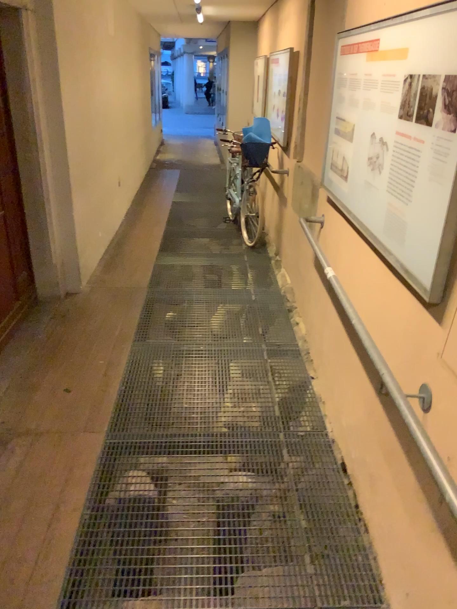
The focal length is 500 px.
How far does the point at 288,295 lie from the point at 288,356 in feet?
3.44

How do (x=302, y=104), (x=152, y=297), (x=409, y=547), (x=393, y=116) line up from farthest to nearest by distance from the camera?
(x=302, y=104)
(x=152, y=297)
(x=393, y=116)
(x=409, y=547)

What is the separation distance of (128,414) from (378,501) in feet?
4.69

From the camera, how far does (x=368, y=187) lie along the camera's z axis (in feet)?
7.50

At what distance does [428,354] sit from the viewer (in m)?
1.71

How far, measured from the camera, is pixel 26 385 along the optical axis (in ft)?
9.95

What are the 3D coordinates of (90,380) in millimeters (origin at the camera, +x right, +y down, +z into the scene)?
(-845, 511, 3105)

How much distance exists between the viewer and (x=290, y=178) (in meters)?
4.80

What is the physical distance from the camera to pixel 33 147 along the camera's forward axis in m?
3.65

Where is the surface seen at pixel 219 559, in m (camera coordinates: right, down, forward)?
(-0.03, 1.04, 2.01)

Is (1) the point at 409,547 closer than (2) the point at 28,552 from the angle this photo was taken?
Yes

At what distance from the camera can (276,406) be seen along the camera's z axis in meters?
2.95

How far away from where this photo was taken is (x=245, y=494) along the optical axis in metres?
2.35

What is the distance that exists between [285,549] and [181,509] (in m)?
0.48

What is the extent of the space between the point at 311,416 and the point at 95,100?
346 centimetres

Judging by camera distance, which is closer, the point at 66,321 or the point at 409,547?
the point at 409,547

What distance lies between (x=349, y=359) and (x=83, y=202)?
113 inches

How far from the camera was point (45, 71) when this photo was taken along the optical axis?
3.57 meters

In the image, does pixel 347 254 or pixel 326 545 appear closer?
pixel 326 545

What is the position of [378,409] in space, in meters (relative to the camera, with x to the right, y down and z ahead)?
(0.62, 0.46, 2.07)

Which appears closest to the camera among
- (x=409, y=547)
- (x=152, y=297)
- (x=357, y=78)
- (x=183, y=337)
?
(x=409, y=547)

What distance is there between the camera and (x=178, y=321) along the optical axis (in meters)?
3.90

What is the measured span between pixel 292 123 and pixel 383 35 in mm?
2813
